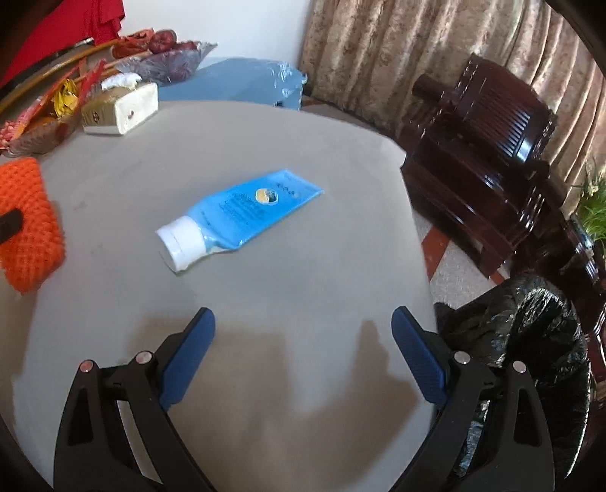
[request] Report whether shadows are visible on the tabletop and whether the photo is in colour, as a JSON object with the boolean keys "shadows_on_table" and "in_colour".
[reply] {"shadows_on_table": true, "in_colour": true}
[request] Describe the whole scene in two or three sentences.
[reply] A gripper with two blue-padded fingers reaches over a grey tabletop where a blue squeeze tube lies on its side. An orange textured object sits at the left edge, with a basket of assorted items and a blue box towards the back. Beyond the table are dark wooden furniture, patterned curtains and a bin lined with black plastic.
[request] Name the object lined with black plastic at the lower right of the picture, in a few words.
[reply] A bin with a black liner
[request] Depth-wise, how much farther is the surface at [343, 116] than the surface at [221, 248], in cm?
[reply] around 153.2 cm
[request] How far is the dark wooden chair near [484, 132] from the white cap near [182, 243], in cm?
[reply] around 161.7 cm
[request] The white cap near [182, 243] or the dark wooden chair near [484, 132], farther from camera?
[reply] the dark wooden chair
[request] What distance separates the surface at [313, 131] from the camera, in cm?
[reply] around 27.2 cm
